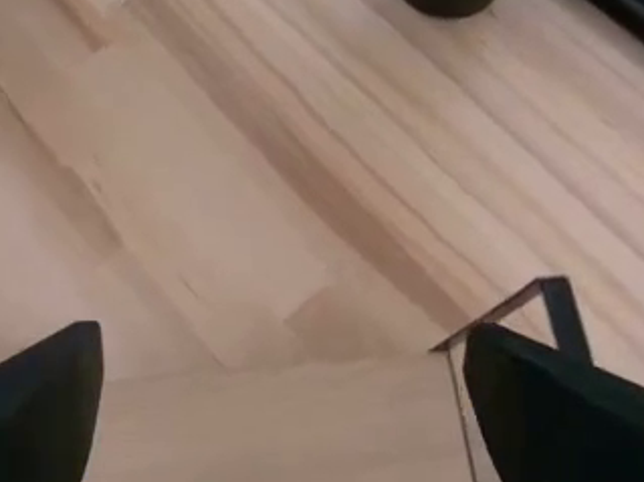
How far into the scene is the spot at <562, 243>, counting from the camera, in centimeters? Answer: 45.2 centimeters
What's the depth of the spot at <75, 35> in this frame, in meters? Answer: 0.469 meters
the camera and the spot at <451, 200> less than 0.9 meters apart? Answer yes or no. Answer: yes
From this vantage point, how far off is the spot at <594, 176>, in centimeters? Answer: 47.2 centimeters
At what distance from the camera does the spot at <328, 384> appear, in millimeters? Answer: 356 millimeters
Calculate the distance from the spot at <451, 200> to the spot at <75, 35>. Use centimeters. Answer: 29.8 centimeters
